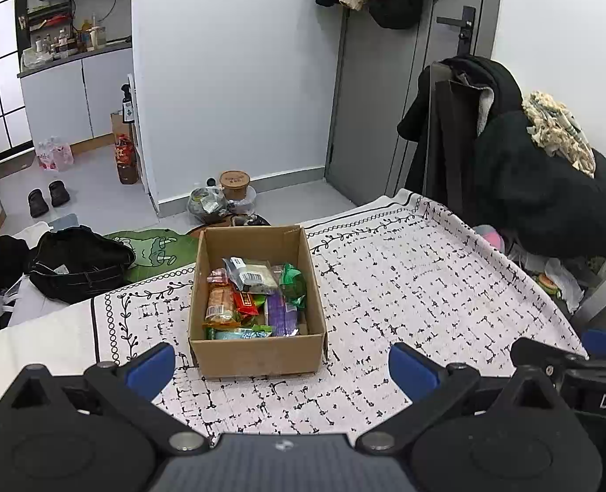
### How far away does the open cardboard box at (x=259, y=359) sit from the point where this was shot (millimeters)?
361 mm.

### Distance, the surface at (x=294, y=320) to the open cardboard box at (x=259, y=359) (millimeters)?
77 mm.

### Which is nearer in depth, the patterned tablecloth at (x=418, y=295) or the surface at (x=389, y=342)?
The surface at (x=389, y=342).

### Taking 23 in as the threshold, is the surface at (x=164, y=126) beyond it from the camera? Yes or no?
Yes.

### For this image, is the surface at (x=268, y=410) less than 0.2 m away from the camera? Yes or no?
No.

